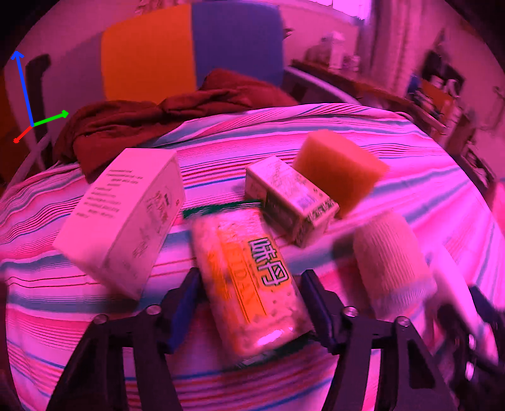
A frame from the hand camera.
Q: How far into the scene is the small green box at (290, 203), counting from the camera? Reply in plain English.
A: The small green box at (290, 203) lies at roughly 12.8 cm from the camera.
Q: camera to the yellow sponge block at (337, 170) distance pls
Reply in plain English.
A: The depth of the yellow sponge block at (337, 170) is 13.5 cm.
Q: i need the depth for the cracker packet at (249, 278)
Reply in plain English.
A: Seen from the camera, the cracker packet at (249, 278) lies at a depth of 10.0 cm.
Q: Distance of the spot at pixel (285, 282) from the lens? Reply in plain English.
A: From where the picture was taken, the spot at pixel (285, 282) is about 10.1 cm away.
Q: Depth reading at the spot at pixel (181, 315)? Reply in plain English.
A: In camera coordinates, the spot at pixel (181, 315) has a depth of 7.9 cm.
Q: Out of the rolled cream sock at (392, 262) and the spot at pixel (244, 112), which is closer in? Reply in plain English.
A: The nearer to the camera, of the rolled cream sock at (392, 262) and the spot at pixel (244, 112), is the rolled cream sock at (392, 262).
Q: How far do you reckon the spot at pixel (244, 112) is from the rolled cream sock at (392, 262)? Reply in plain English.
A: The vector from the spot at pixel (244, 112) to the rolled cream sock at (392, 262) has a length of 26.3 cm.
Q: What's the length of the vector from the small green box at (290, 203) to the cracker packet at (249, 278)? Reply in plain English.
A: distance from the small green box at (290, 203) to the cracker packet at (249, 278) is roughly 5.8 cm
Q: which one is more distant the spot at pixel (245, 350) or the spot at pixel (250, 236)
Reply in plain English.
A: Of the spot at pixel (245, 350) and the spot at pixel (250, 236), the more remote from the camera is the spot at pixel (250, 236).
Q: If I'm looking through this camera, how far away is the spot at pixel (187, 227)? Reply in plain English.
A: The distance between the camera and the spot at pixel (187, 227) comes out to 14.7 cm.
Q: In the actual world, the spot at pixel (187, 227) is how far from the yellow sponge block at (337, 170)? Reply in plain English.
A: The direct distance between the spot at pixel (187, 227) and the yellow sponge block at (337, 170) works out to 12.5 cm.
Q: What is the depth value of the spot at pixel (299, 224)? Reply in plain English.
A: The spot at pixel (299, 224) sits 13.0 cm from the camera.
